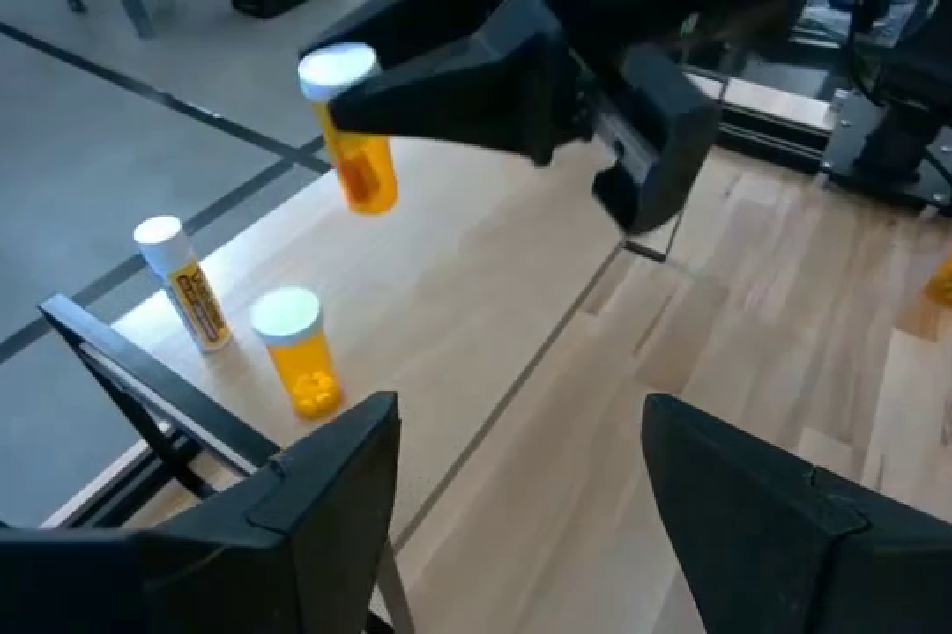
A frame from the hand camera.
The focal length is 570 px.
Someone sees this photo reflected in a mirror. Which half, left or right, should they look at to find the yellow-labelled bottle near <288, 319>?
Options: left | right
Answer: right
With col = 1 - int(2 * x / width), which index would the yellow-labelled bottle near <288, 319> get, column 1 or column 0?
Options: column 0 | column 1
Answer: column 1
